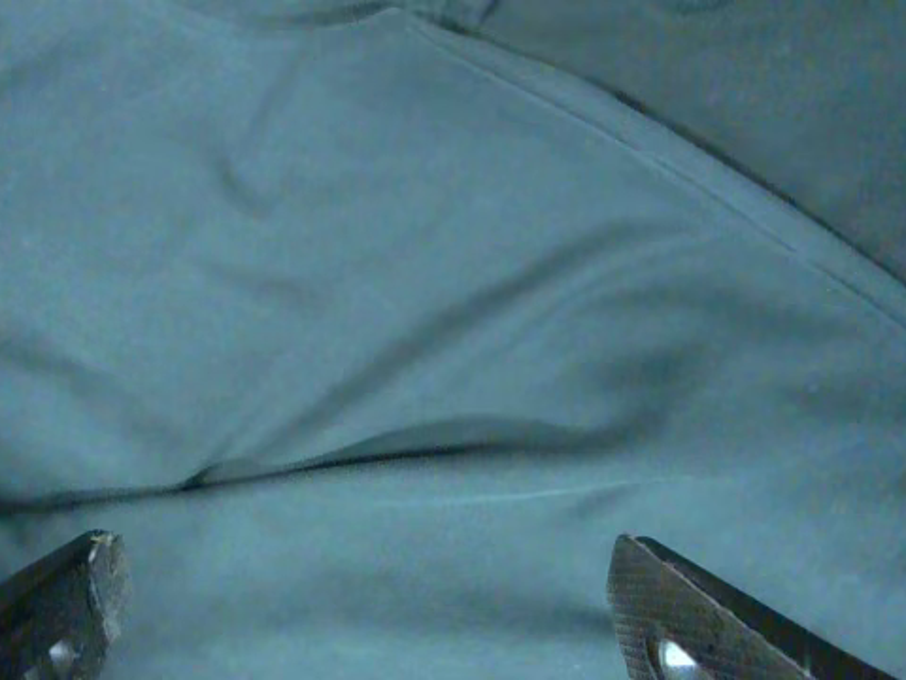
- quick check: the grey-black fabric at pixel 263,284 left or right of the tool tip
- left
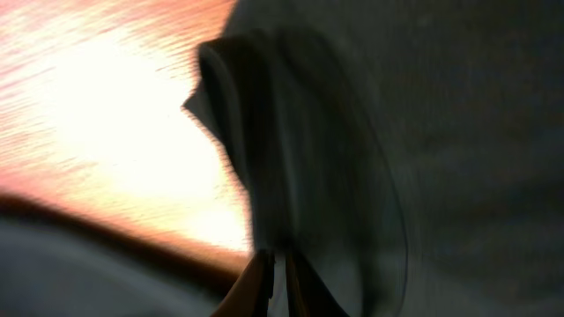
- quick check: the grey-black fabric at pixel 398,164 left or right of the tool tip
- right
